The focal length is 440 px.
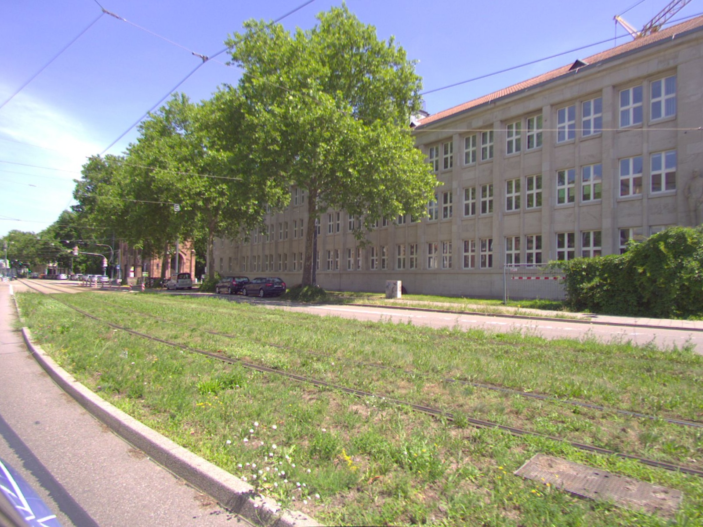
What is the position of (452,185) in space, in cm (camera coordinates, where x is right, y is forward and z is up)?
(706, 3037, 523)

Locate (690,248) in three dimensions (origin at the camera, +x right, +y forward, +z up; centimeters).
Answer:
(1187, 1516, 51)

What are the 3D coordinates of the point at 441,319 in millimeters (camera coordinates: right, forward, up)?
(3262, 15767, -1955)

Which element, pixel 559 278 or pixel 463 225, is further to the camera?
pixel 463 225

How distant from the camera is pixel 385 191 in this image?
24203mm

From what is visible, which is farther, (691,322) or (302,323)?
(691,322)

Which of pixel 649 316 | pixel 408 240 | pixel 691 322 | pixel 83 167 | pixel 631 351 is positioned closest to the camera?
pixel 631 351

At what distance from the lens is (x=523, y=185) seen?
26.4 metres

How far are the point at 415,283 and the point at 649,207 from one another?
15.7 m

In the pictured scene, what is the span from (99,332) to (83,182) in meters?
67.2

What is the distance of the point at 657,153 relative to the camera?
21021 mm

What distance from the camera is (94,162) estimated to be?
67.3 m

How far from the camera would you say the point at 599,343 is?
901 centimetres

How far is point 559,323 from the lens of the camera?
14.4 metres

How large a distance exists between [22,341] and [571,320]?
15383mm

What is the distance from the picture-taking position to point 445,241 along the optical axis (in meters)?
31.2

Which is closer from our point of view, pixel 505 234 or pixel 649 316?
pixel 649 316

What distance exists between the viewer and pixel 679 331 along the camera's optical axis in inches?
498

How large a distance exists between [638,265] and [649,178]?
7.52m

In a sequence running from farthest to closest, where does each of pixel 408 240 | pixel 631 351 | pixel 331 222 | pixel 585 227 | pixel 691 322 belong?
pixel 331 222 > pixel 408 240 > pixel 585 227 > pixel 691 322 > pixel 631 351

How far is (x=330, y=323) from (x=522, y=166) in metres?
19.4

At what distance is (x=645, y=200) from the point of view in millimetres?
21175

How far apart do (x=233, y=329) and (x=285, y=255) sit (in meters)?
40.0
